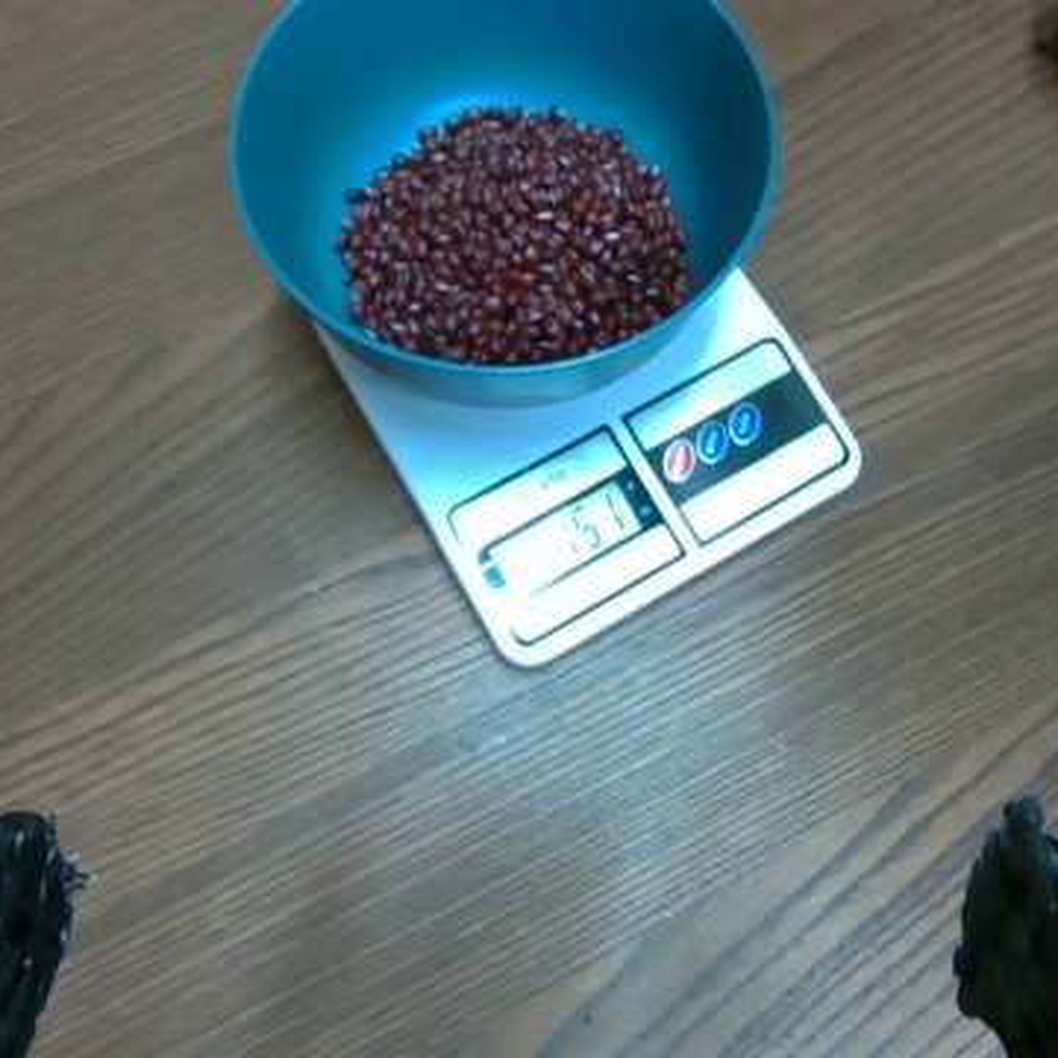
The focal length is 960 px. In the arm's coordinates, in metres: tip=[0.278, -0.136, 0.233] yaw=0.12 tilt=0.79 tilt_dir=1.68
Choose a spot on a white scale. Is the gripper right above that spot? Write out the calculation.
White scale: pixel (598, 495)
Where the gripper would land: (523, 865)
Gap right in the picture ≈ 0.025 m
Gap up in the picture ≈ 0.126 m
Picture right, in the arm's axes = (cos(yaw), sin(yaw)) = (cos(0.12), sin(0.12)) = (0.993, 0.120)
Picture up, in the arm's axes = (-sin(yaw), cos(yaw)) = (-0.120, 0.993)
Move = gap right · picture right + gap up · picture up = 0.025 · (0.993, 0.120) + 0.126 · (-0.120, 0.993) = (0.010, 0.128) m
New position = tip + move = (0.278, -0.136) + (0.010, 0.128) = (0.288, -0.008) m
Length of the move = √(0.010² + 0.128²) = 0.128 m
Lined up (within 0.02 m)? 0.128 ≥ 0.02, so no
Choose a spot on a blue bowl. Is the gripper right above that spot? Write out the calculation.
Blue bowl: pixel (368, 69)
Where the gripper would land: (523, 865)
Gap right in the picture ≈ -0.058 m
Gap up in the picture ≈ 0.268 m
Picture right, in the arm's axes = (cos(yaw), sin(yaw)) = (cos(0.12), sin(0.12)) = (0.993, 0.120)
Picture up, in the arm's axes = (-sin(yaw), cos(yaw)) = (-0.120, 0.993)
Move = gap right · picture right + gap up · picture up = -0.058 · (0.993, 0.120) + 0.268 · (-0.120, 0.993) = (-0.090, 0.259) m
New position = tip + move = (0.278, -0.136) + (-0.090, 0.259) = (0.188, 0.123) m
Length of the move = √((-0.090)² + 0.259²) = 0.274 m
Lined up (within 0.02 m)? 0.274 ≥ 0.02, so no
